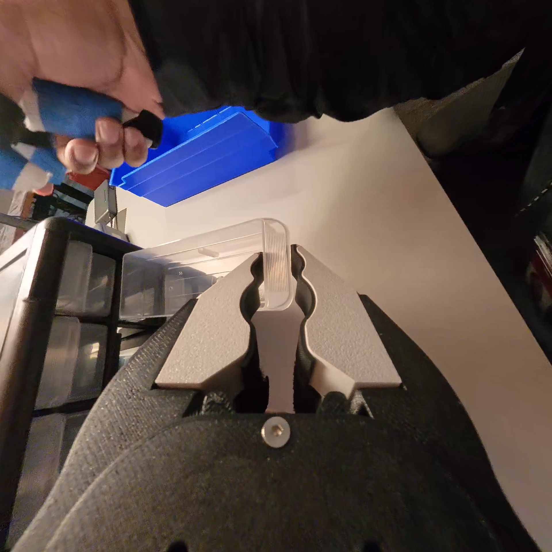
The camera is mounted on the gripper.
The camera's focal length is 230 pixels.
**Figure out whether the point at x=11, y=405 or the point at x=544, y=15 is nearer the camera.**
The point at x=11, y=405, it seems.

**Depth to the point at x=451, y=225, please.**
Its depth is about 23.6 centimetres.

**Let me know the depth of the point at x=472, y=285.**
Maybe 21.5 centimetres.

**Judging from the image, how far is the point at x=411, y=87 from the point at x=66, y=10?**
Looks like 26.9 centimetres.

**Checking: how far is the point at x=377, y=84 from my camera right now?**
21.4 centimetres or so.

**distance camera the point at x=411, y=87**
Depth: 22.3 centimetres.

